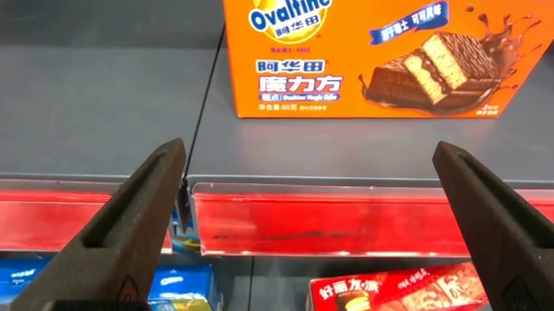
- I'd like to know the distance between the red box at (399,294) and the spot at (81,246). I need it in centimetres. Round it.
- 46 centimeters
- The spot at (81,246) vs the spot at (280,219), which is nearer the lens?
- The spot at (81,246)
- So which is further, the spot at (543,105) or the red box at (399,294)?
- The red box at (399,294)
- depth of the spot at (405,64)
I need it in centimetres. Round it.
- 19 centimeters
- depth from camera for the spot at (406,29)
I need it in centimetres. Round it.
- 17 centimeters
- Camera distance of the spot at (304,162) in centimetres? Round it.
- 20 centimeters
